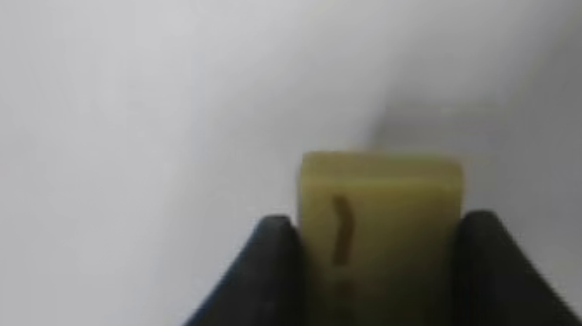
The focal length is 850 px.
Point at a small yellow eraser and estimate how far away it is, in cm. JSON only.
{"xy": [381, 274], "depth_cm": 10.6}
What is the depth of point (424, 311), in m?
0.107
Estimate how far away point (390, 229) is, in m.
0.105
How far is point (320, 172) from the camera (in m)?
0.107
